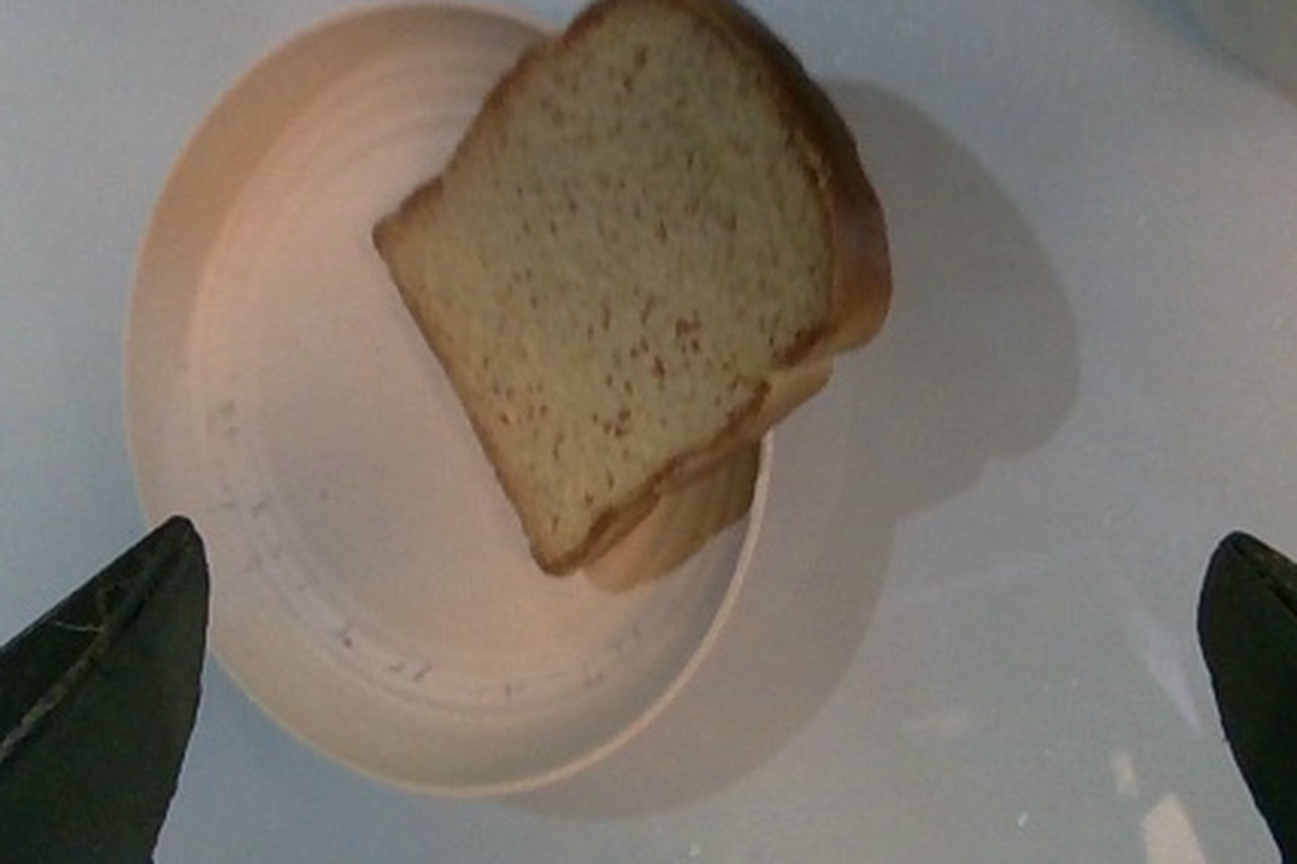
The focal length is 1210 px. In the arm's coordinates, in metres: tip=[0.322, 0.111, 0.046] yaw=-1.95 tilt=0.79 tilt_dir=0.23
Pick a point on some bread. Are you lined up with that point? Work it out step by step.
Bread: at (634, 259)
Spot straight below the gripper: (1089, 476)
Gap right in the image ≈ -0.092 m
Gap up in the image ≈ 0.050 m
Image right, in the arm's axes = (cos(yaw), sin(yaw)) = (cos(-1.95), sin(-1.95)) = (-0.370, -0.929)
Image up, in the arm's axes = (-sin(yaw), cos(yaw)) = (0.929, -0.370)
Move = gap right × image right + gap up × image up = -0.092 × (-0.370, -0.929) + 0.050 × (0.929, -0.370) = (0.080, 0.067) m
Target = tip + move = (0.322, 0.111) + (0.080, 0.067) = (0.402, 0.178) m
Length of the move = √(0.080² + 0.067²) = 0.104 m
Lined up (within 0.02 m)? 0.104 ≥ 0.02, so no
